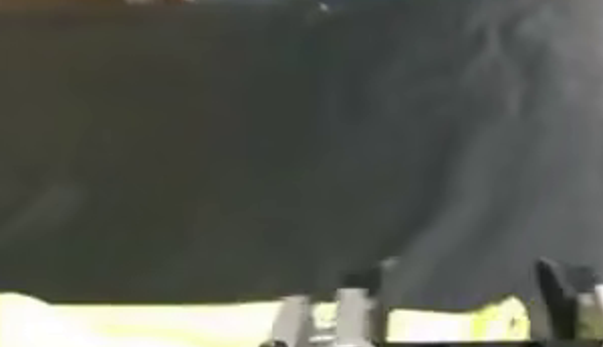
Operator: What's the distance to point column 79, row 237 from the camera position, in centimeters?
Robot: Approx. 36.1 centimeters
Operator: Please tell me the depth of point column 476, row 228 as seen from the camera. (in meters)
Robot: Approx. 0.282 meters
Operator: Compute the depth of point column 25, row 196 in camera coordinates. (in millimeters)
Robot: Approx. 404 millimeters
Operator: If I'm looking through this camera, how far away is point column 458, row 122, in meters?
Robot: Approx. 0.343 meters
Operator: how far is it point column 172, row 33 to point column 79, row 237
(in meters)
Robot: Approx. 0.217 meters
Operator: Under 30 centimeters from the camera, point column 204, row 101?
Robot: No
